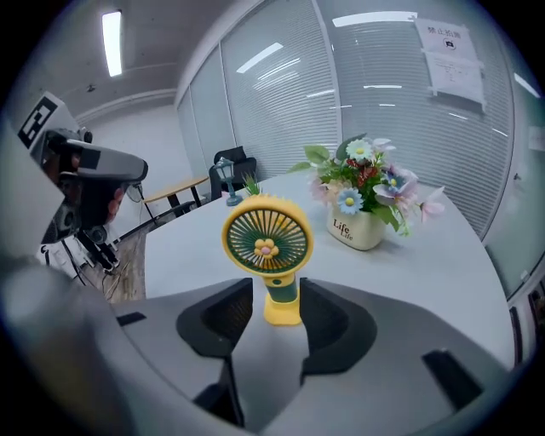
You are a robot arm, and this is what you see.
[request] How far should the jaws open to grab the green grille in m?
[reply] 0.067 m
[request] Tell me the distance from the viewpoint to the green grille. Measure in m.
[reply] 0.102 m
